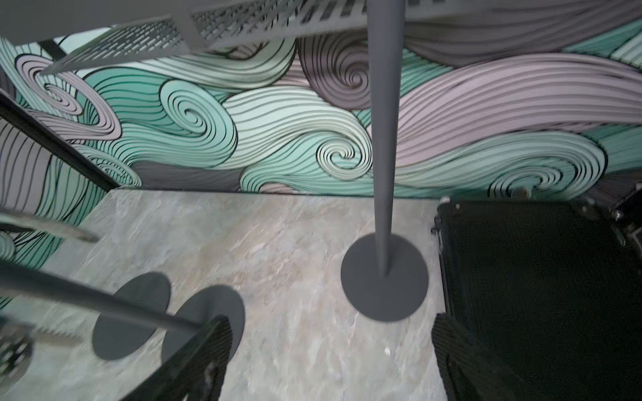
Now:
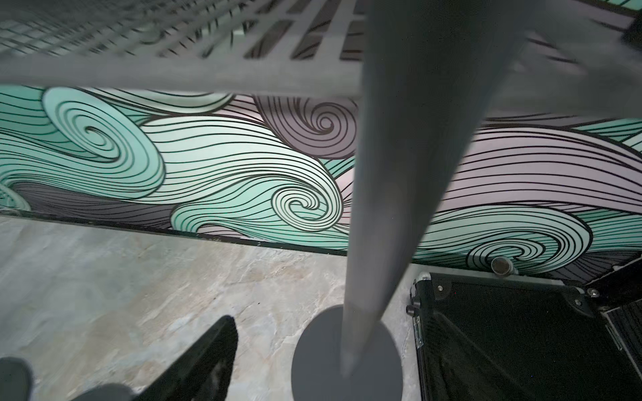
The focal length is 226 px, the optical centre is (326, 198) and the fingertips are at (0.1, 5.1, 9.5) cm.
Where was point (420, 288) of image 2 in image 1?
[441, 209]
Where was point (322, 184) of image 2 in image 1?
[356, 134]
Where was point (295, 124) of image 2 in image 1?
[333, 84]
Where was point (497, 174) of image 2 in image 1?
[502, 103]
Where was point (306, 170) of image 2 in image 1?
[343, 122]
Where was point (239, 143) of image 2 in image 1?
[291, 106]
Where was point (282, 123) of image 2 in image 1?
[323, 84]
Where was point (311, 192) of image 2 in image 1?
[347, 142]
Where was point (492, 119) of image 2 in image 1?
[489, 53]
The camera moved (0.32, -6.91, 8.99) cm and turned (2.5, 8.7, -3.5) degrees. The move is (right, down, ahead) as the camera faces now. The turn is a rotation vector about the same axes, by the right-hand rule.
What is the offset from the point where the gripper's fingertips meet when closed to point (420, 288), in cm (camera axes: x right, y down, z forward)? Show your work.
Match in image 1: (441, 209)
Lens distortion: small, but non-square pixels can throw off triangulation
Estimated depth ≈ 29.8 cm
Right of the camera ≈ 12.4 cm
Down from the camera ≈ 11.1 cm
From the fingertips = (right, down, depth) - fingertips = (12.4, 11.1, 29.8) - (0.1, 5.1, 9.5) = (12.3, 6.0, 20.3) cm
Between the fingers? no
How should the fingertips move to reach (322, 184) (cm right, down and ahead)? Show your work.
Match in image 1: (356, 134)
Lens distortion: small, but non-square pixels can throw off triangulation
Estimated depth ≈ 31.8 cm
Right of the camera ≈ -0.6 cm
Down from the camera ≈ -1.8 cm
From the fingertips = (right, down, depth) - fingertips = (-0.6, -1.8, 31.8) - (0.1, 5.1, 9.5) = (-0.7, -6.9, 22.3) cm
Between the fingers? no
